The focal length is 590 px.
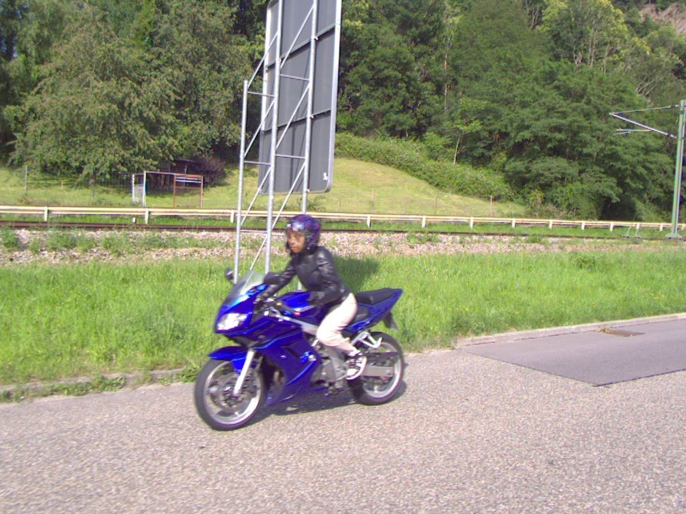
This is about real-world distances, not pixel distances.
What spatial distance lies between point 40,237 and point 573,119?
45598mm

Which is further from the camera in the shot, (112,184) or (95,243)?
(112,184)

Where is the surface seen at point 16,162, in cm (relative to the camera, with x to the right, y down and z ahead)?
(-2266, -633, 3809)

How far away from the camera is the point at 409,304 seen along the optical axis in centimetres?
527

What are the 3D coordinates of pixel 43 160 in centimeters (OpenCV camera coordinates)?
(-1738, -536, 3213)

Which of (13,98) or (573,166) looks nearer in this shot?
(13,98)

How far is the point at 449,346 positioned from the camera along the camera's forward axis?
578 cm

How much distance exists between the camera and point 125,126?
109 feet

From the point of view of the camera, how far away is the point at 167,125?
35080mm

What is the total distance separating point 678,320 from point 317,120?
7353 millimetres

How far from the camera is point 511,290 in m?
11.7

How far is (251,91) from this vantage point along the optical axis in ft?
28.2

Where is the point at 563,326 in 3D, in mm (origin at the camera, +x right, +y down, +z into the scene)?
(3360, 1012, 9691)

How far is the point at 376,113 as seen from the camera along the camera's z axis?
6662 centimetres

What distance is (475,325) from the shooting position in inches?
340

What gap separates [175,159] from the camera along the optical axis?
38677mm

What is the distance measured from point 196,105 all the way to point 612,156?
33.5 metres

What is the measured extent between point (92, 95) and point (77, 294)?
27819mm

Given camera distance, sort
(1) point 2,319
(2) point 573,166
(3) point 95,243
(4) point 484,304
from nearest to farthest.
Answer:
1. (1) point 2,319
2. (4) point 484,304
3. (3) point 95,243
4. (2) point 573,166

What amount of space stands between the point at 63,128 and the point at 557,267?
3282 centimetres

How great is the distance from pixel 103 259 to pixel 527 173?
5047 cm

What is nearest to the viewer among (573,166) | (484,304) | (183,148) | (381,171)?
(484,304)

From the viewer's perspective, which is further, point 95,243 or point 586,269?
point 586,269
